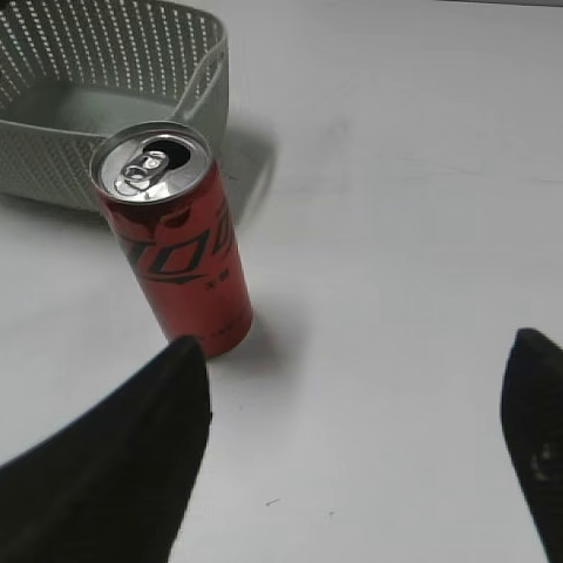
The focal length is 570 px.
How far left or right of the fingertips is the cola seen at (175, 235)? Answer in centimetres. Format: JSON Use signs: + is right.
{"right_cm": -8.1}
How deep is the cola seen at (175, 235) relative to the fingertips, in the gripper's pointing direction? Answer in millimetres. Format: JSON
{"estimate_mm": 147}
